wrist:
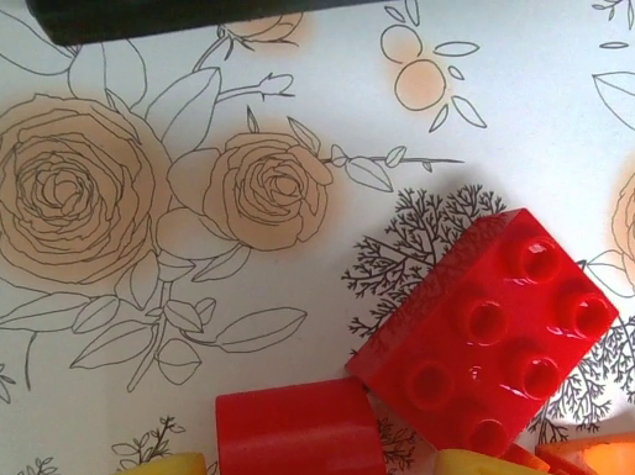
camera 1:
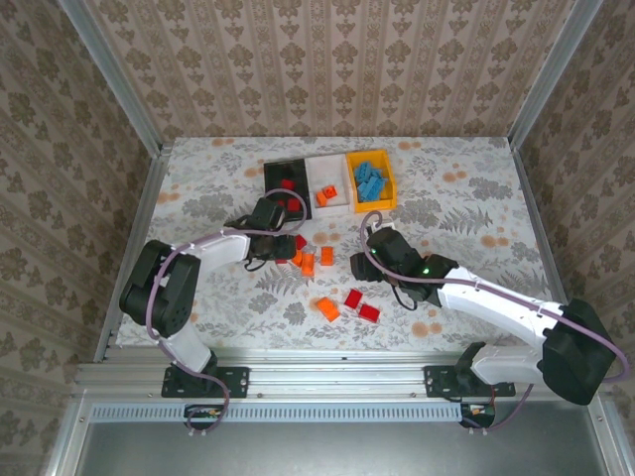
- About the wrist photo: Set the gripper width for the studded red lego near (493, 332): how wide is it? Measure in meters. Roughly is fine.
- 0.05 meters
